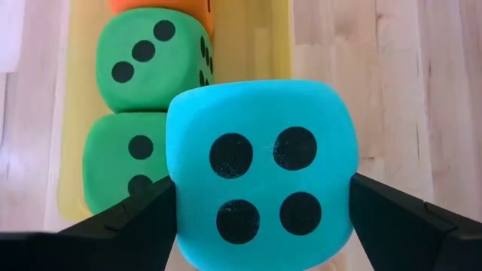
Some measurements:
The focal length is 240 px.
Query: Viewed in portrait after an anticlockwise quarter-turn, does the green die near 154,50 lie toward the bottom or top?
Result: bottom
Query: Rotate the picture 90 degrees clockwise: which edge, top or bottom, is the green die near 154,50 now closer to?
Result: top
